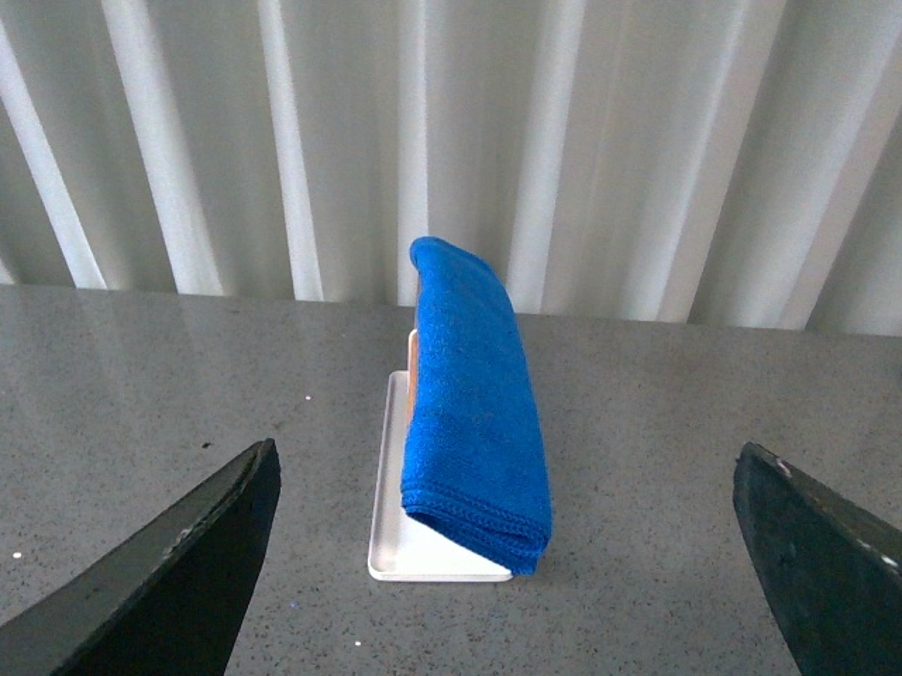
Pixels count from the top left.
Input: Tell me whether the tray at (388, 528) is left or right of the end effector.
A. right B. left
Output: B. left
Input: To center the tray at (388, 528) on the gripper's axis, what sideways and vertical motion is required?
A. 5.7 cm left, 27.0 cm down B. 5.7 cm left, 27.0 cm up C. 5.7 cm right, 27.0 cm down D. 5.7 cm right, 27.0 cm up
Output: A. 5.7 cm left, 27.0 cm down
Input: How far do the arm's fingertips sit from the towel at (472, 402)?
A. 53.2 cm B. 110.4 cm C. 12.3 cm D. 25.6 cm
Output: D. 25.6 cm
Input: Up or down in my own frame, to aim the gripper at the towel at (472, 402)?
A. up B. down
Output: B. down
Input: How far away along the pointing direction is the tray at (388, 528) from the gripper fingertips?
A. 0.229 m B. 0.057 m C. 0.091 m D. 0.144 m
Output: A. 0.229 m
